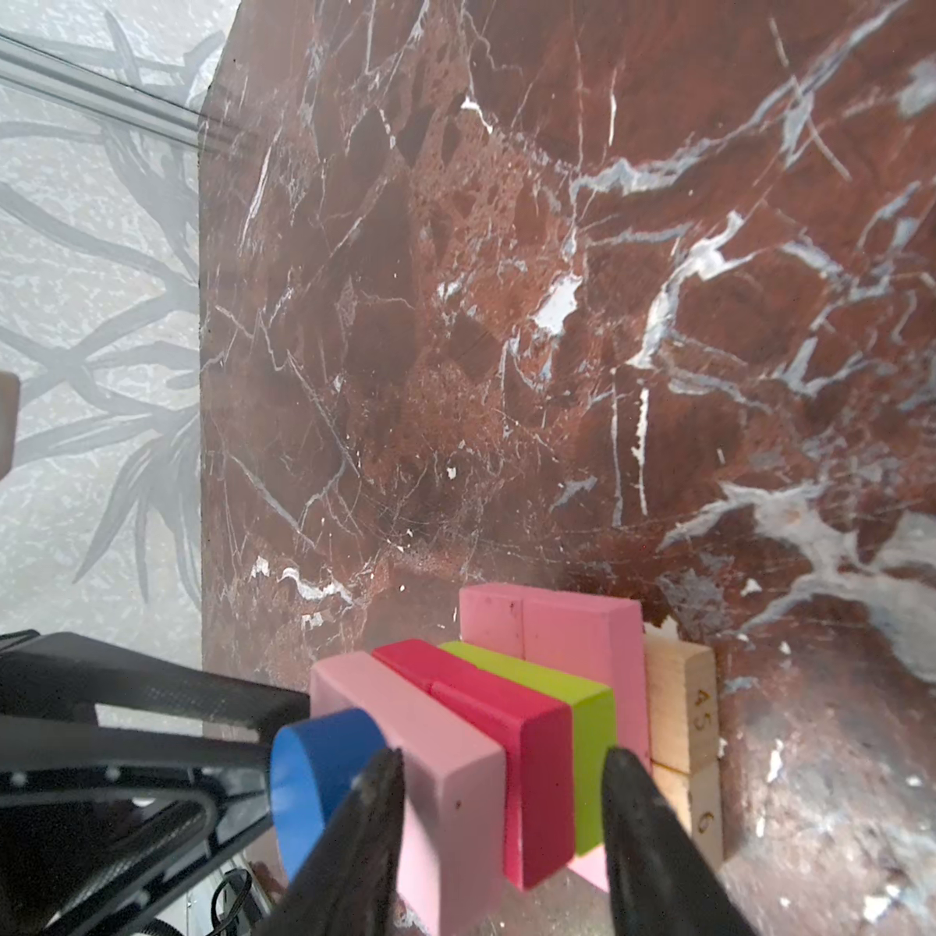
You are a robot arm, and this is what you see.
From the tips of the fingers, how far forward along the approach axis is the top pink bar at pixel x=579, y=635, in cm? 3.5
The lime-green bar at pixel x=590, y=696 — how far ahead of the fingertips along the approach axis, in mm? 19
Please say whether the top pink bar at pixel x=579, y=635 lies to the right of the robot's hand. Yes.
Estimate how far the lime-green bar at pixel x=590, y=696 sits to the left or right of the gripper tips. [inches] 0.8 right
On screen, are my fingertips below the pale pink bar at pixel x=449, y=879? No.
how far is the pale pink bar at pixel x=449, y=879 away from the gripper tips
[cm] 1.7
